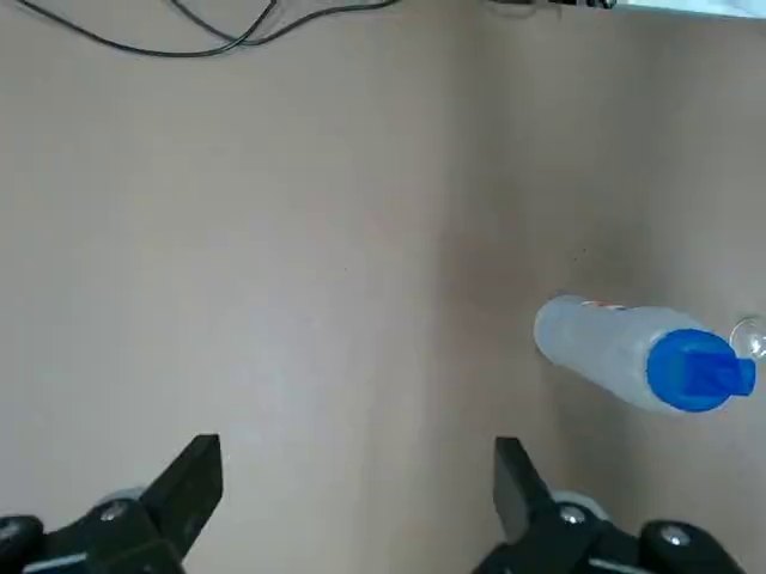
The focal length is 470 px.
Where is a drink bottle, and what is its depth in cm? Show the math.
Location: (636, 353)
Opposite edges: (625, 400), (663, 307)
Size in pixels = √((663 − 625)² + (400 − 307)²) = 100 px
True size ≈ 8.7 cm
Distance from the camera = focal length × true size / size in pixels = 470 × 8.7 / 100 = 40.9 cm
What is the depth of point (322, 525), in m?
0.596
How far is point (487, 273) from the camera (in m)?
0.582
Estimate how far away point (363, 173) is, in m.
0.574
